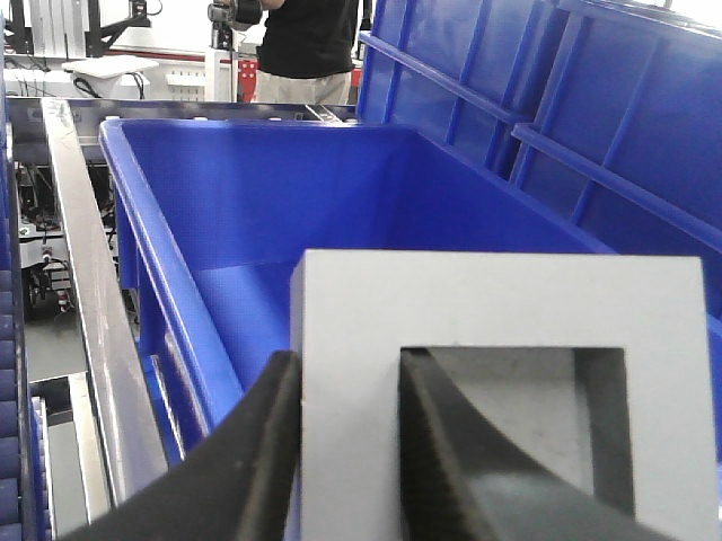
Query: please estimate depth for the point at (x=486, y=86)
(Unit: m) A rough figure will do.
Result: Relative to the camera, the point at (x=486, y=86) sits at a depth of 0.79 metres.
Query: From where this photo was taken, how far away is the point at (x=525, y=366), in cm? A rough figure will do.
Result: From the viewpoint of this photo, the point at (x=525, y=366) is 12 centimetres away.
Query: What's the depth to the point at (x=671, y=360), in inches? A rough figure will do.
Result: Measured from the camera, the point at (x=671, y=360) is 4 inches away.
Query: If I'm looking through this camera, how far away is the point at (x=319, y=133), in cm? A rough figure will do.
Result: The distance between the lens and the point at (x=319, y=133) is 58 centimetres.
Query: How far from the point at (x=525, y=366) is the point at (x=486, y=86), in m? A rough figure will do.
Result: The straight-line distance between the point at (x=486, y=86) and the point at (x=525, y=366) is 0.74 metres.
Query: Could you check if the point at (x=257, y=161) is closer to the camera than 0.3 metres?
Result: No.
